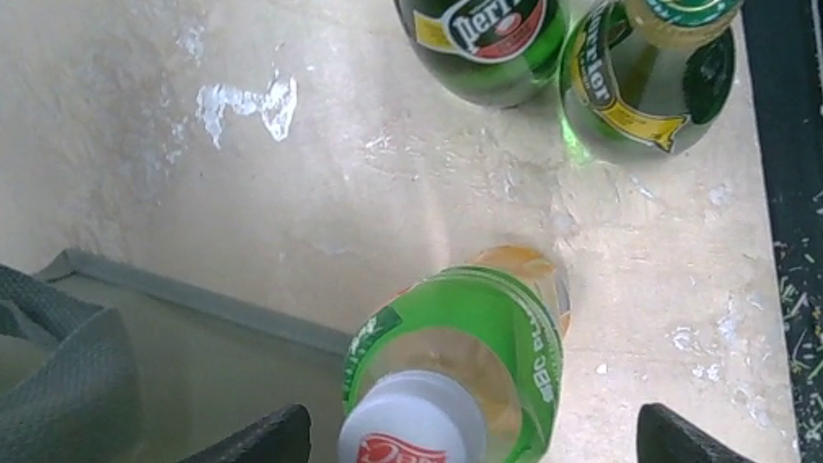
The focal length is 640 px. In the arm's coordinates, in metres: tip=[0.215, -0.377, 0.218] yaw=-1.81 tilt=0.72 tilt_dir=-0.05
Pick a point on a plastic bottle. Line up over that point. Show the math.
Plastic bottle: pixel (448, 388)
Going straight down, the gripper lands at: (471, 418)
Error right in the image ~ -0.002 m
Error up in the image ~ 0.010 m
Image right, in the arm's axes = (cos(yaw), sin(yaw)) = (cos(-1.81), sin(-1.81)) = (-0.237, -0.972)
Image up, in the arm's axes = (-sin(yaw), cos(yaw)) = (0.972, -0.237)
Move = error right * image right + error up * image up = -0.002 * (-0.237, -0.972) + 0.010 * (0.972, -0.237) = (0.010, 0.000) m
New position = tip + move = (0.215, -0.377) + (0.010, 0.000) = (0.225, -0.377) m
Length of the move = sqrt(0.010**2 + 0.000**2) = 0.010 m
Lined up to begin with (within 0.02 m)? 0.010 < 0.02, so yes
